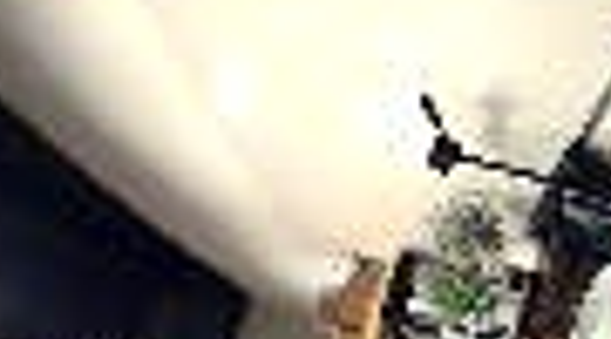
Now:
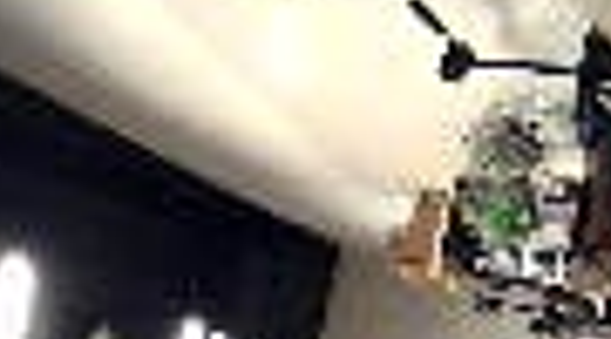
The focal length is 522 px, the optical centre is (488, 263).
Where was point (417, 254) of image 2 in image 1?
[351, 318]
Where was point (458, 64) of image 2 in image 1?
[445, 156]
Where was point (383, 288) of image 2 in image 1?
out of view
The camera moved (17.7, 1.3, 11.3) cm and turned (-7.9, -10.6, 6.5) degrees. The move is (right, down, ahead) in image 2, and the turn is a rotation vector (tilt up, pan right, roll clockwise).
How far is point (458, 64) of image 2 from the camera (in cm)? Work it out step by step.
Same point in image 1: (445, 156)
Lens distortion: too large to triangulate
Depth ≈ 126.4 cm
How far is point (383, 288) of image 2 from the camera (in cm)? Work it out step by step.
Same point in image 1: out of view, so can't triangulate
Depth ≈ 670.5 cm
